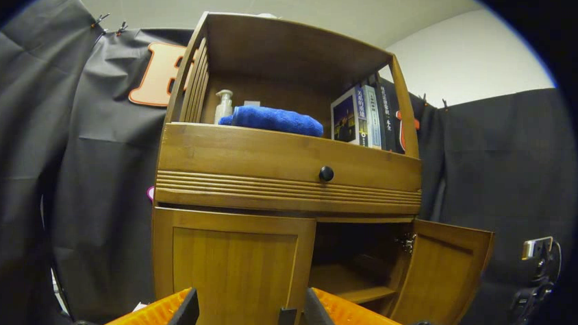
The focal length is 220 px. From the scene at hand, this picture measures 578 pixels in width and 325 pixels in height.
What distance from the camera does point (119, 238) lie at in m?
0.45

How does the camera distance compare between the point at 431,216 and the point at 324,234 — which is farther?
the point at 431,216

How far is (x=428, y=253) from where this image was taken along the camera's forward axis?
332 millimetres

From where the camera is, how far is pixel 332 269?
552 millimetres

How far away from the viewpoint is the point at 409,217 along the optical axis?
403mm

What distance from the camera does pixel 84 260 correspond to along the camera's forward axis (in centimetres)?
34.1

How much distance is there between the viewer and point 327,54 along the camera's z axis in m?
0.60

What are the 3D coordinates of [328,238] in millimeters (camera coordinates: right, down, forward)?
(131, 267, 644)

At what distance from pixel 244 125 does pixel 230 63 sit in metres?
0.43

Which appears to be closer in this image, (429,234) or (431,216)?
(429,234)

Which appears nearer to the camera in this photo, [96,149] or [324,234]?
[96,149]

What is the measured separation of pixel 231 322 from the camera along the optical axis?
0.29 meters

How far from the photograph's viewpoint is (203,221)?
0.31 meters

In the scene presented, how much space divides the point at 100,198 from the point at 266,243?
481 mm

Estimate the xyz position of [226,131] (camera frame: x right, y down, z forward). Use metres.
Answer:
(-0.095, -0.056, 0.327)

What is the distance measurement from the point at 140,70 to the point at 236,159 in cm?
62.4

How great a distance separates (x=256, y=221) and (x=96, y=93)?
0.67 meters
